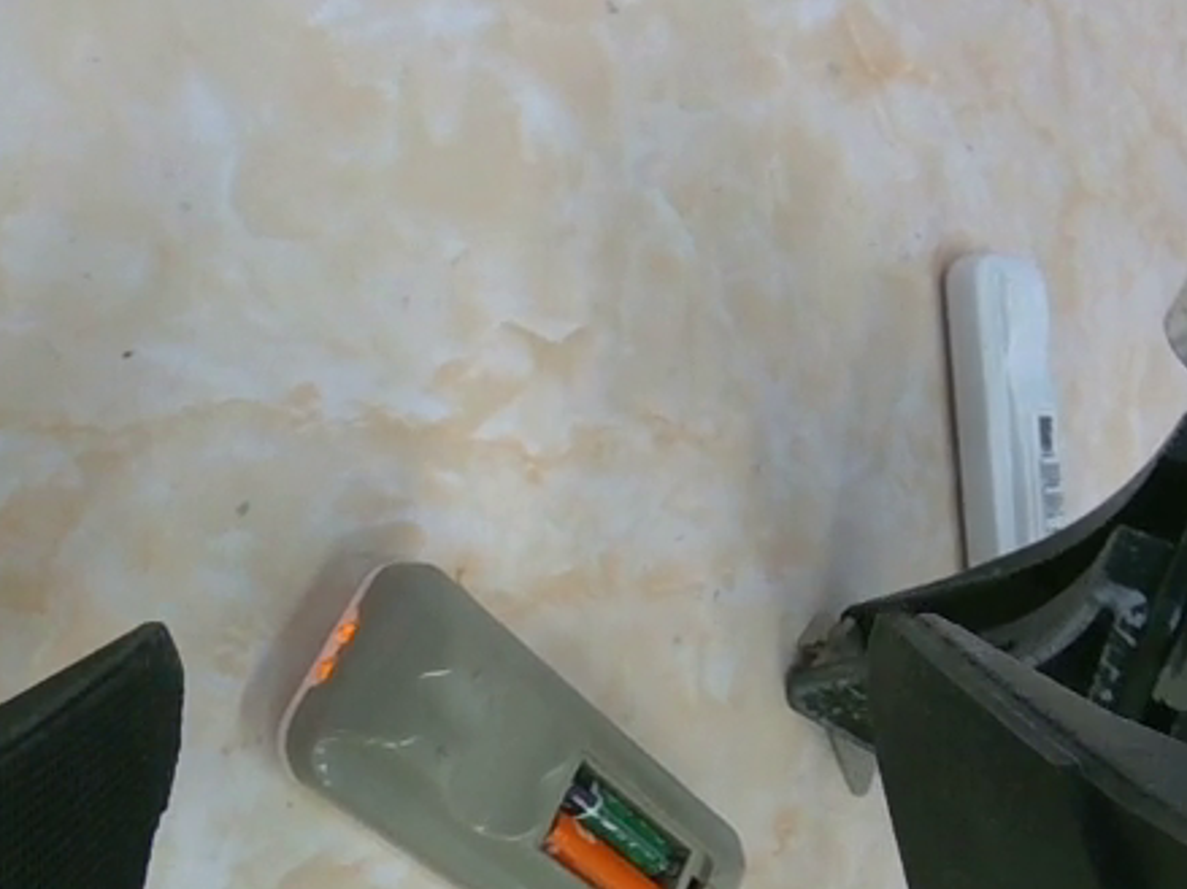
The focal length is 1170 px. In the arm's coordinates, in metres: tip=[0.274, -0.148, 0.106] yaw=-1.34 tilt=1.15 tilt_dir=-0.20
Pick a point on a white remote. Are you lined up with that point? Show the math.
White remote: at (1009, 403)
Spot straight below the gripper: (199, 637)
Offset right in the picture ≈ 0.280 m
Offset up in the picture ≈ 0.078 m
Picture right, in the arm's axes = (cos(yaw), sin(yaw)) = (cos(-1.34), sin(-1.34)) = (0.229, -0.973)
Picture up, in the arm's axes = (-sin(yaw), cos(yaw)) = (0.973, 0.229)
Move = offset right × picture right + offset up × picture up = 0.280 × (0.229, -0.973) + 0.078 × (0.973, 0.229) = (0.140, -0.255) m
Target = tip + move = (0.274, -0.148) + (0.140, -0.255) = (0.414, -0.403) m
Length of the move = √(0.140² + (-0.255)²) = 0.291 m
Lined up (within 0.02 m)? 0.291 ≥ 0.02, so no
